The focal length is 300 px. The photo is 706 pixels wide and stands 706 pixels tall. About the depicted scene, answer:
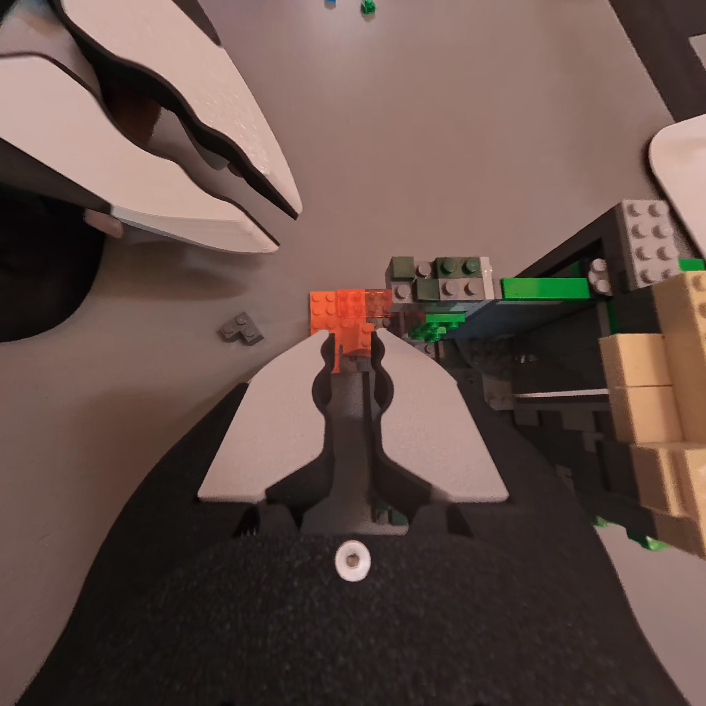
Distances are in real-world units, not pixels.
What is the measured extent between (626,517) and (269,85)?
0.298 meters

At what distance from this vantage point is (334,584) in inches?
1.84

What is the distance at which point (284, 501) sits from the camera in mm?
67

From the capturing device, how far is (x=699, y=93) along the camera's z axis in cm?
22.2

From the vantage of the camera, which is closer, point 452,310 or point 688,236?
point 452,310

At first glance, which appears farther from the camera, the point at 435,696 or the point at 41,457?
the point at 41,457

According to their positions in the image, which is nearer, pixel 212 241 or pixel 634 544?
pixel 212 241

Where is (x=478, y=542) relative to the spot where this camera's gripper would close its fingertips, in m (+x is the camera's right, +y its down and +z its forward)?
(0.022, 0.042, -0.092)

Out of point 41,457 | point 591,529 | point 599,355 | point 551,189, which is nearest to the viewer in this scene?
point 591,529

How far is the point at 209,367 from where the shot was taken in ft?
0.545

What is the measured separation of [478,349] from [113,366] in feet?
0.668

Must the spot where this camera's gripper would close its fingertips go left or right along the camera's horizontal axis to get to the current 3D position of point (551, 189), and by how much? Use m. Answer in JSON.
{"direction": "right", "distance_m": 0.134}

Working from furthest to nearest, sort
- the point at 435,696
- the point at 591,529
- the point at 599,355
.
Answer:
the point at 599,355 → the point at 591,529 → the point at 435,696

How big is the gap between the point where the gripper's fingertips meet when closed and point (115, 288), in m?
0.142

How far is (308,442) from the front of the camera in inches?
2.96

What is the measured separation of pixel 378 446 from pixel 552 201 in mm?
217

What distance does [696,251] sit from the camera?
0.199 m

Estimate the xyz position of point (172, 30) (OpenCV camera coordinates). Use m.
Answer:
(-0.057, -0.102, 0.094)

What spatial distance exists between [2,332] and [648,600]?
37.2 centimetres

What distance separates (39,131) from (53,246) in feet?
0.317

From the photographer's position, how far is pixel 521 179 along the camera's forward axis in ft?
0.656

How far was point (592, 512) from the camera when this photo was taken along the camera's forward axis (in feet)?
0.386

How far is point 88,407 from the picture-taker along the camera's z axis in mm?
158

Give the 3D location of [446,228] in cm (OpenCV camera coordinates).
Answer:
(6.0, -8.0, 19.1)

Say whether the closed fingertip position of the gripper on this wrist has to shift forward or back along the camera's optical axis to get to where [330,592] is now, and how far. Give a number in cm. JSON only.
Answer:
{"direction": "back", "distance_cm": 9.8}

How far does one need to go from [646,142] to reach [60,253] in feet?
1.253

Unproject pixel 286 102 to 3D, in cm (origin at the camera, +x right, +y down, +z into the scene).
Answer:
(-4.4, -16.8, 19.8)
